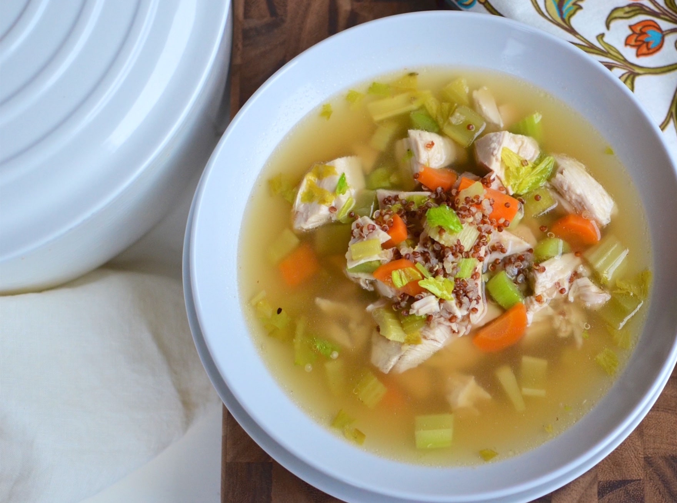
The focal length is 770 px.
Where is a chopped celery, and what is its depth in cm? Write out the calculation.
Position in the image: (394, 105)
Opposite edges: (369, 112), (421, 98)
Size in the image = sqrt((421 - 369)**2 + (112 - 98)**2) = 54 px
Actual size ~ 2.3 cm
Depth = focal length * actual size / size in the image = 770 * 2.3 / 54 = 32.8 cm
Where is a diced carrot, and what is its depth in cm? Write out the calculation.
Position in the image: (502, 330)
Opposite edges: (479, 347), (526, 312)
Size in the image = sqrt((526 - 479)**2 + (347 - 312)**2) = 59 px
Actual size ~ 2.3 cm
Depth = focal length * actual size / size in the image = 770 * 2.3 / 59 = 30.0 cm
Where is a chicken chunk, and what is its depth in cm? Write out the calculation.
Position in the image: (325, 192)
Opposite edges: (294, 228), (358, 157)
Size in the image = sqrt((358 - 294)**2 + (228 - 157)**2) = 96 px
Actual size ~ 3.9 cm
Depth = focal length * actual size / size in the image = 770 * 3.9 / 96 = 31.3 cm
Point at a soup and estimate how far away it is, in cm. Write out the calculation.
Position in the image: (445, 268)
Opposite edges: (242, 244), (645, 288)
Size in the image = sqrt((645 - 242)**2 + (288 - 244)**2) = 405 px
Actual size ~ 16.2 cm
Depth = focal length * actual size / size in the image = 770 * 16.2 / 405 = 30.8 cm
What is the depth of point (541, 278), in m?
0.301
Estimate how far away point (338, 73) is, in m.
0.321
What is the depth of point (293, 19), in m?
0.325
